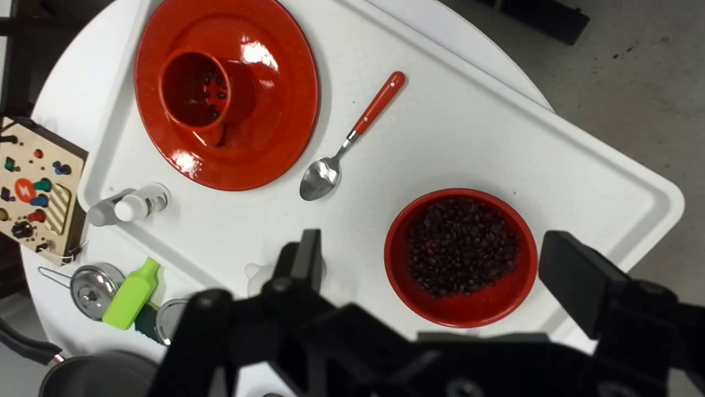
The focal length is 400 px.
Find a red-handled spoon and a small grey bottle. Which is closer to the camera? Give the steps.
Red-handled spoon: at (348, 142), depth ~ 49.9 cm
Small grey bottle: at (103, 213), depth ~ 55.0 cm
Depths: 49.9 < 55.0
Closer: red-handled spoon
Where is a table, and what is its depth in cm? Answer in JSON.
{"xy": [77, 88], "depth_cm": 59.6}
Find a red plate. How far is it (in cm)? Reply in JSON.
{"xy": [281, 132], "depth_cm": 51.6}
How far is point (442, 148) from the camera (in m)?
0.477
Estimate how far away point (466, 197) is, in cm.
44.3
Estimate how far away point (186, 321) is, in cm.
10.0
